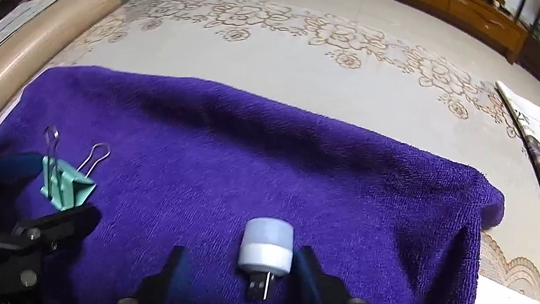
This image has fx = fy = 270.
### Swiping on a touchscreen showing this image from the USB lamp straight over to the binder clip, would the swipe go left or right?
left

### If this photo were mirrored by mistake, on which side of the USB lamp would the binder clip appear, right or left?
right

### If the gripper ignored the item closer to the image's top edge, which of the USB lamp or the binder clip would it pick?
the USB lamp

